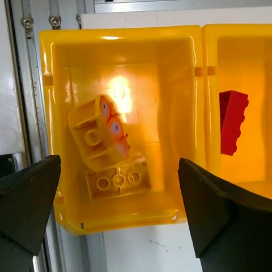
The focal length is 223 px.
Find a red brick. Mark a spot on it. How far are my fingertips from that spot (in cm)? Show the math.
Where the fingertips would meet: pixel (117, 163), depth ≈ 14.9 cm
Red brick: pixel (232, 121), depth ≈ 22.1 cm
Ahead = object depth - fingertip depth = 22.1 - 14.9 = 7.2 cm
Right of the fingertips ≈ 11.1 cm
Down from the fingertips ≈ -3.3 cm
Straight-line distance = √(ahead² + right² + down²) = √(7.2² + 11.1² + (-3.3)²) = 13.6 cm
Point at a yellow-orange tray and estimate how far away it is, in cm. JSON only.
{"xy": [62, 220], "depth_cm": 17.6}
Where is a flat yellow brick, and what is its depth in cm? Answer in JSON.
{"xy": [119, 180], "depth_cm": 22.2}
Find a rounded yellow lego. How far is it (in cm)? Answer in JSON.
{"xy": [98, 133], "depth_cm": 19.0}
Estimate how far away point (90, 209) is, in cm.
21.4
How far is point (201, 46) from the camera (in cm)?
16.6
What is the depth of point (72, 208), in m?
0.19
